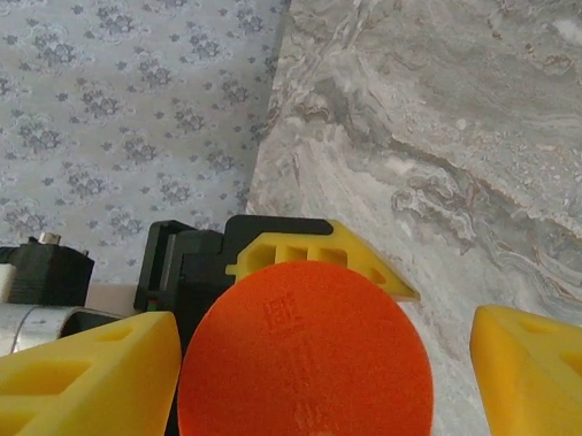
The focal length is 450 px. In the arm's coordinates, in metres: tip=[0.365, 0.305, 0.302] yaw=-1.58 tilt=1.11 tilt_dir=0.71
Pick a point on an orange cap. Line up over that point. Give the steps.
Orange cap: at (304, 350)
Spot straight below the gripper: (325, 330)
Offset right in the image ≈ 0.001 m
Offset up in the image ≈ -0.004 m
Image right, in the arm's axes = (cos(yaw), sin(yaw)) = (cos(-1.58), sin(-1.58)) = (-0.009, -1.000)
Image up, in the arm's axes = (-sin(yaw), cos(yaw)) = (1.000, -0.009)
Move = offset right × image right + offset up × image up = 0.001 × (-0.009, -1.000) + (-0.004) × (1.000, -0.009) = (-0.004, -0.001) m
Target = tip + move = (0.365, 0.305) + (-0.004, -0.001) = (0.361, 0.304) m
Distance to move = √((-0.004)² + (-0.001)²) = 0.004 m
Lined up before moving (within 0.02 m)? 0.004 < 0.02, so yes
